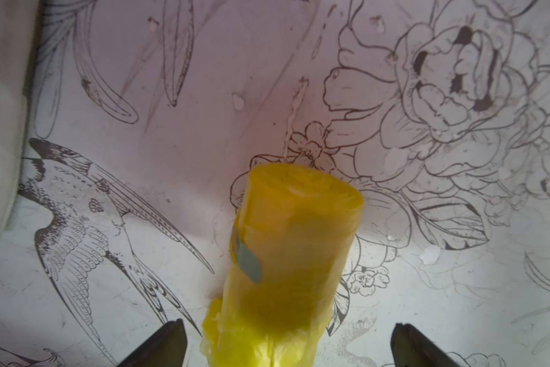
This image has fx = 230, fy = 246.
Question: which way in the cam pic up or down so the jaws face the yellow roll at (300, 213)
Answer: up

Question: How far do I shift left or right to line up with the yellow roll in mm? Digits only. Positive means right.
Answer: 3

